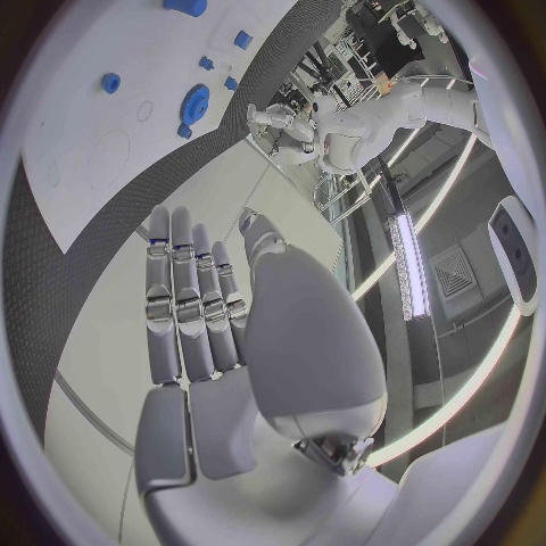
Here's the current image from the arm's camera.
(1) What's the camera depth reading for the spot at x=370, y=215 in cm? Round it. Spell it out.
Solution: Two hundred fifty-six centimetres.
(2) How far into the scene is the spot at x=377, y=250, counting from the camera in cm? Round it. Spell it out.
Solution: Two hundred twenty-five centimetres.
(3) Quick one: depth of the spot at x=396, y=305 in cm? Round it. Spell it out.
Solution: One hundred seventy-six centimetres.
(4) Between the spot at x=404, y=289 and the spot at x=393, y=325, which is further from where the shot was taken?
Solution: The spot at x=393, y=325.
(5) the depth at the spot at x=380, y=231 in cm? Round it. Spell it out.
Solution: Two hundred twenty-seven centimetres.
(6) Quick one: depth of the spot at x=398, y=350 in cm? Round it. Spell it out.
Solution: One hundred fifty-one centimetres.
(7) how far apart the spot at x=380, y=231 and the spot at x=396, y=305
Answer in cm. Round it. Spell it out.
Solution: One hundred ten centimetres.
